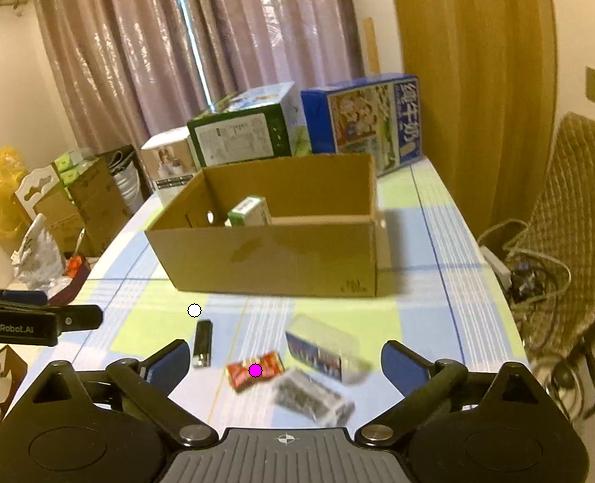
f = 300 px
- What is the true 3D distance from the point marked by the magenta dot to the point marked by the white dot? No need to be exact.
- Around 17 cm
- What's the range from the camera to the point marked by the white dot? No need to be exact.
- Around 47 cm
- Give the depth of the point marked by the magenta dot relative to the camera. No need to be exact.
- Around 35 cm
